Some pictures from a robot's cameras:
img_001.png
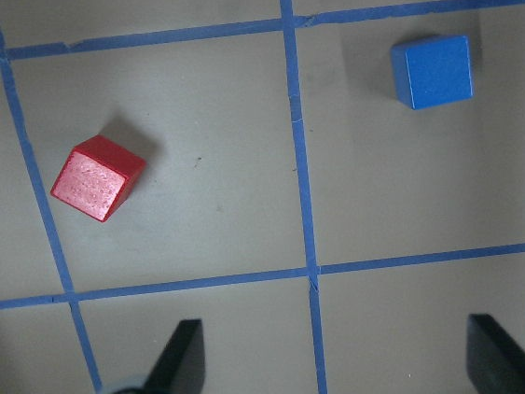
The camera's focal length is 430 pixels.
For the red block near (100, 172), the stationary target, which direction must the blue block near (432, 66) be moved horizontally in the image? Left
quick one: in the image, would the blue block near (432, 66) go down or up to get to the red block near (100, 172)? Down
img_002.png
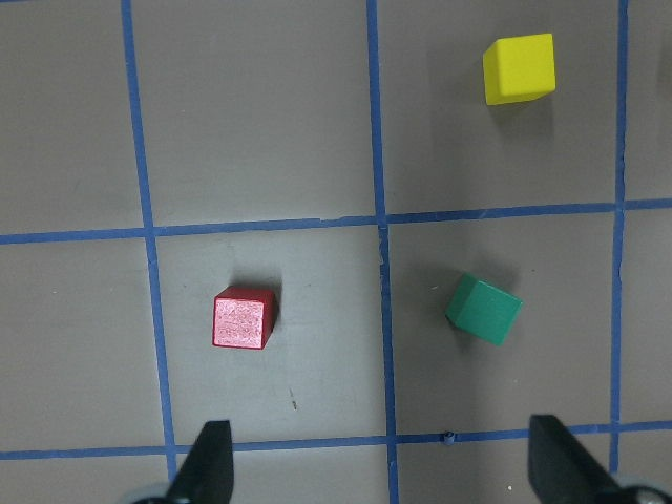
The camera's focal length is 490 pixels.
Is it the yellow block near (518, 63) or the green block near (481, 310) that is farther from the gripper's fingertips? The yellow block
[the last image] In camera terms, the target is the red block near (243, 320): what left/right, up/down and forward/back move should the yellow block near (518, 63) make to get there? 25.2 centimeters left, then 23.5 centimeters down, then 3.1 centimeters forward
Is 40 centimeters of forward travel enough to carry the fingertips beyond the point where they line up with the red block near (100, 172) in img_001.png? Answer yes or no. Yes
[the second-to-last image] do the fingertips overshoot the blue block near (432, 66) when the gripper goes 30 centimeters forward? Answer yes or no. Yes
